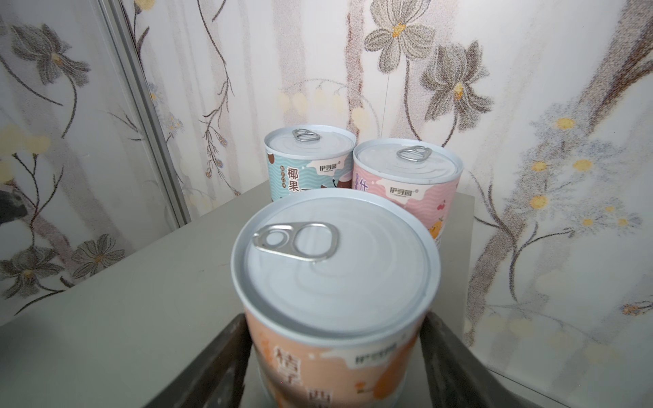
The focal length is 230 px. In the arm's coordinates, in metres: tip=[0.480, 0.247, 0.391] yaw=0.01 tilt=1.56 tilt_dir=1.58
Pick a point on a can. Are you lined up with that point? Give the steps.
Can: at (336, 258)
Going straight down, the gripper lands at: (332, 327)
Error right in the image ≈ 0.001 m
Error up in the image ≈ 0.004 m
Image right, in the arm's axes = (cos(yaw), sin(yaw)) = (cos(0.01), sin(0.01)) = (1.000, 0.010)
Image up, in the arm's axes = (-sin(yaw), cos(yaw)) = (-0.010, 1.000)
Move = error right × image right + error up × image up = 0.001 × (1.000, 0.010) + 0.004 × (-0.010, 1.000) = (0.001, 0.004) m
Goal = tip + move = (0.480, 0.247) + (0.001, 0.004) = (0.481, 0.251) m
Length of the move = √(0.001² + 0.004²) = 0.004 m
Lined up (within 0.02 m)? 0.004 < 0.02, so yes
